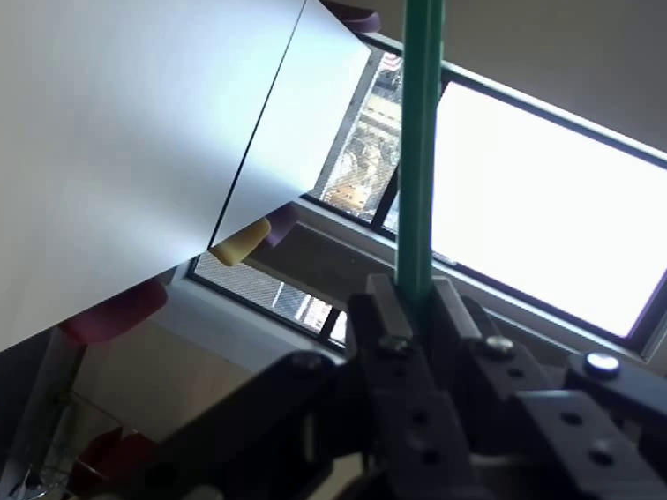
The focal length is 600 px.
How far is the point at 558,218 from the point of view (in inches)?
138.36

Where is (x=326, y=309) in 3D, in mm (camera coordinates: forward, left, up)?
(3854, 52, -376)

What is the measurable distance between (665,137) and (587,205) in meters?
0.510

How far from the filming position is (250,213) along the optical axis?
2.022 meters

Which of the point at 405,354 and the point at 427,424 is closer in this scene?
the point at 427,424

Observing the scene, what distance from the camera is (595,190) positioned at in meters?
3.456

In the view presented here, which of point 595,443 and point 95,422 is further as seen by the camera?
point 95,422

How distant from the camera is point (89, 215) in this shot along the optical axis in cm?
93.5

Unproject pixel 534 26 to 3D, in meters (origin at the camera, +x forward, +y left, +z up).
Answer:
(3.210, -1.038, 1.162)

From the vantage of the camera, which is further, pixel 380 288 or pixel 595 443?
pixel 380 288

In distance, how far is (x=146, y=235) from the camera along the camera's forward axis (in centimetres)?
121.0

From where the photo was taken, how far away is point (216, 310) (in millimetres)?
3616

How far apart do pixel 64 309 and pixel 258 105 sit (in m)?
0.790

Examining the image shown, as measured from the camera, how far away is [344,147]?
12.083 ft

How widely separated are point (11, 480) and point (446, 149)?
2.942 m

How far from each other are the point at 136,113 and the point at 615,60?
292.9 cm

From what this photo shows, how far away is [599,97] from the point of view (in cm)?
321.2

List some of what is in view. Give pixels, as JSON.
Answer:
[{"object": "green hanger", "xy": [421, 101]}]
